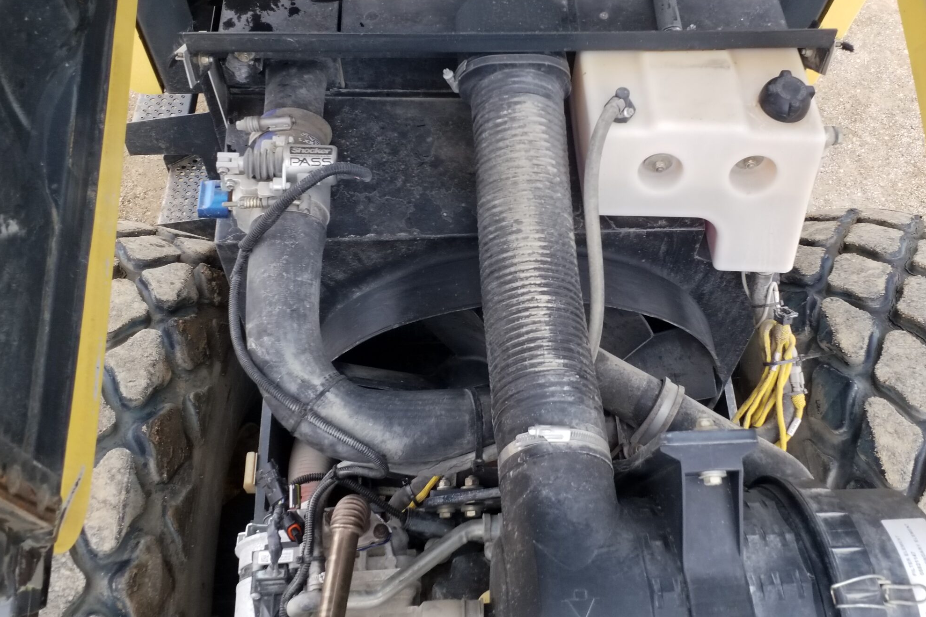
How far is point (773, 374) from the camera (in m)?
1.34
